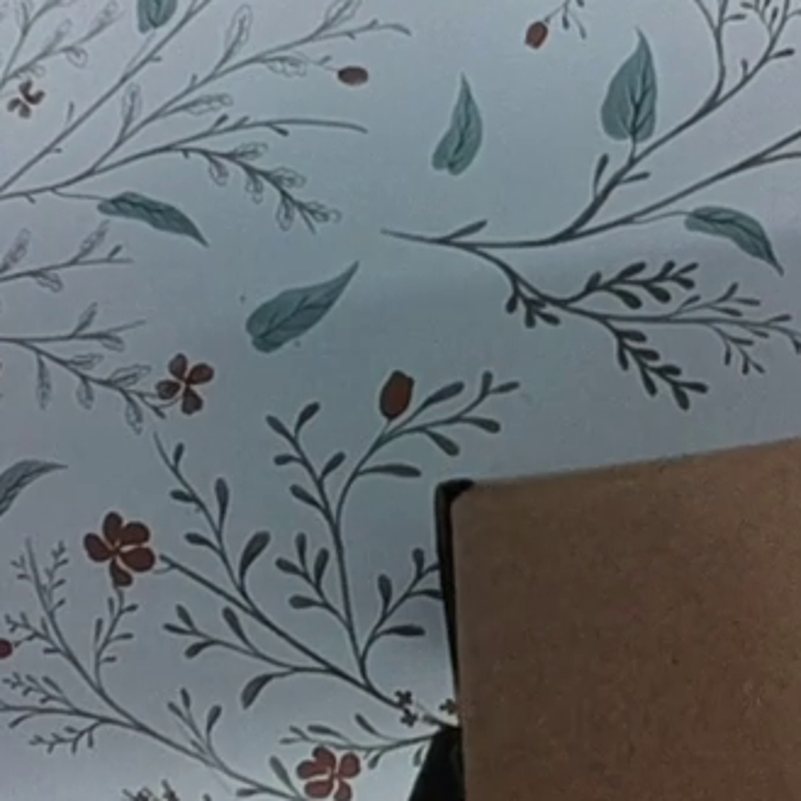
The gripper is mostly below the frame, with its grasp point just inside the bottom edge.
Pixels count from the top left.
1. In 3D, how far are the fingertips from the cardboard located at (734,646)? Answer in a sentence.
It measures 37mm.
